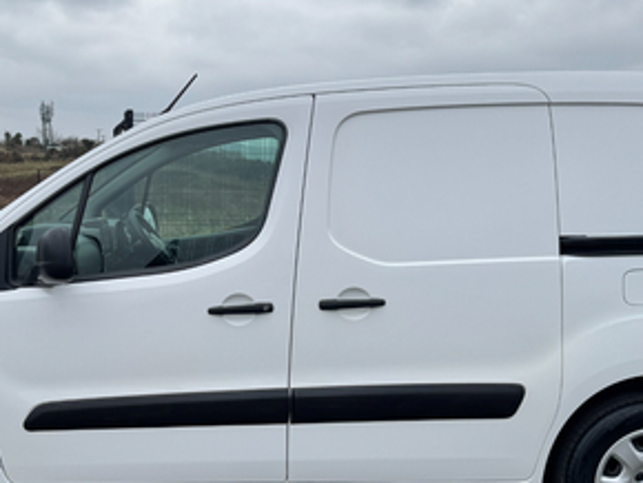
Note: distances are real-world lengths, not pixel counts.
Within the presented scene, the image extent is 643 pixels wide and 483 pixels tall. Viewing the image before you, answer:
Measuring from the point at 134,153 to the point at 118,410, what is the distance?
3.44 ft

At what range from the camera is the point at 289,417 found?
12.3 ft

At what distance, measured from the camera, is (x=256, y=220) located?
12.5ft

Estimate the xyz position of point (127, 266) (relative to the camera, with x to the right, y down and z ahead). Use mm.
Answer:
(-779, 102, 3817)

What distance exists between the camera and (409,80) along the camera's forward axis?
3.88 m

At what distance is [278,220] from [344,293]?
15.2 inches

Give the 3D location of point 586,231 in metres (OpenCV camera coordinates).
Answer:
(1.02, -0.04, 3.79)

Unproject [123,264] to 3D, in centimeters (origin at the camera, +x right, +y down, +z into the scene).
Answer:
(-80, 9, 382)

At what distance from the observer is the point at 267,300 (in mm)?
3711

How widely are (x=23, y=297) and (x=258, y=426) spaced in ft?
3.47

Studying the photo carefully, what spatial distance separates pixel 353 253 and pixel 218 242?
1.77 feet

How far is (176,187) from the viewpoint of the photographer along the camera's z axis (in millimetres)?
3933

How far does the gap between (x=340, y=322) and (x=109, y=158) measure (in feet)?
3.79

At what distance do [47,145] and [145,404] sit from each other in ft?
156

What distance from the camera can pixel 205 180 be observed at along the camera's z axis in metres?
3.94

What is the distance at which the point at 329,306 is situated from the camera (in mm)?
3709

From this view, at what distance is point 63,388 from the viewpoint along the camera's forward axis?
373 cm

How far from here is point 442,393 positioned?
3.76 metres
